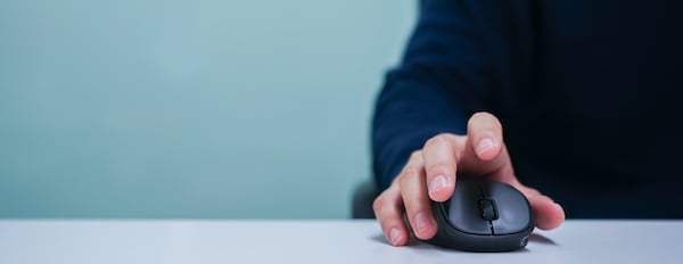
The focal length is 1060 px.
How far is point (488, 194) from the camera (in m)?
0.695
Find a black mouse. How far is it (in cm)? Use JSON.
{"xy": [483, 217], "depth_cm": 67.0}
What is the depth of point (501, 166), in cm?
76.2
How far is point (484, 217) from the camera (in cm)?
66.9
